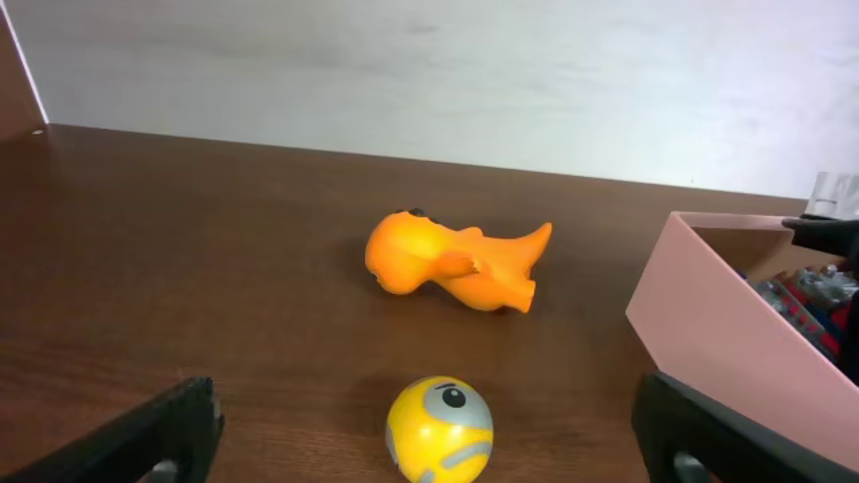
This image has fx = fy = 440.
Query: How far does the TCP still need to travel forward to reach the level of the orange toy at (478, 266)? Round it.
Result: 21 centimetres
Query: How far does the TCP still need to travel forward to reach the level of the small yellow ball toy at (439, 417)? Round it.
Result: 8 centimetres
Query: In the wrist view, how should the gripper be shifted to sit in line with the small yellow ball toy at (439, 417)? Round it.
Result: 0 centimetres right and 10 centimetres down
Query: How far do the fingertips need to slide left or right to match up with the orange toy at (478, 266)? Round it.
Result: 4 centimetres right
